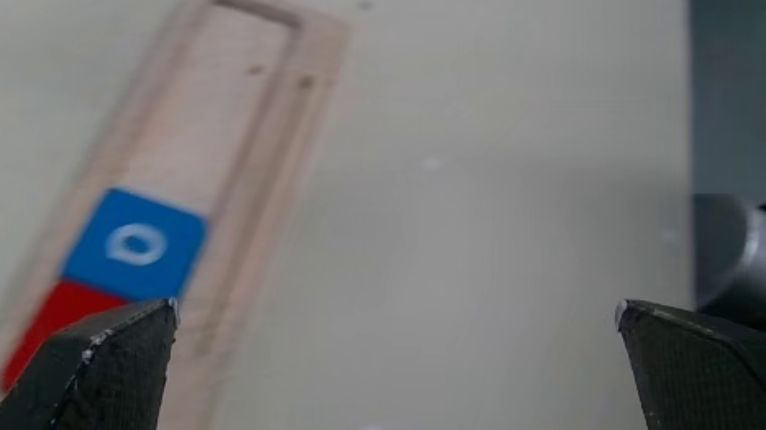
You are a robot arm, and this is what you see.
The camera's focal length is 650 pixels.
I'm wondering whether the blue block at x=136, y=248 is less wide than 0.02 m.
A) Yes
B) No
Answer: B
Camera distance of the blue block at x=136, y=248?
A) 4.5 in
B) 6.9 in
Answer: B
